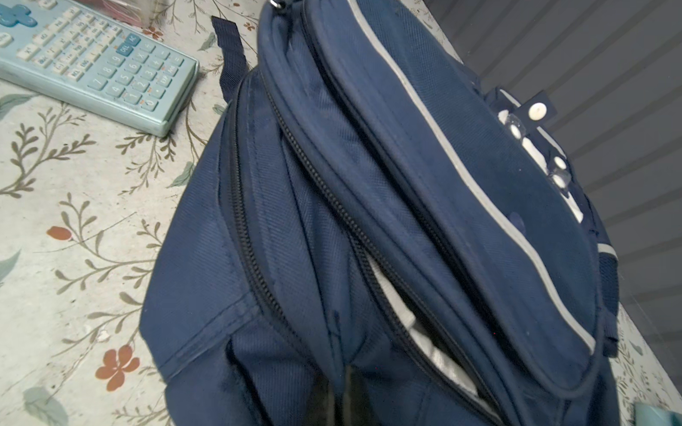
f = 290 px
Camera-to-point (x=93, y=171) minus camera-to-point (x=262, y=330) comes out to 8.3 centimetres.
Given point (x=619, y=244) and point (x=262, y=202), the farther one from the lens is point (x=619, y=244).
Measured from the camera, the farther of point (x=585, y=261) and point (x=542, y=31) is point (x=542, y=31).
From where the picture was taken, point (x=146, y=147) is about 21.1 centimetres away.
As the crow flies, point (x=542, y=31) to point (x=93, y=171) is 66.8 centimetres.
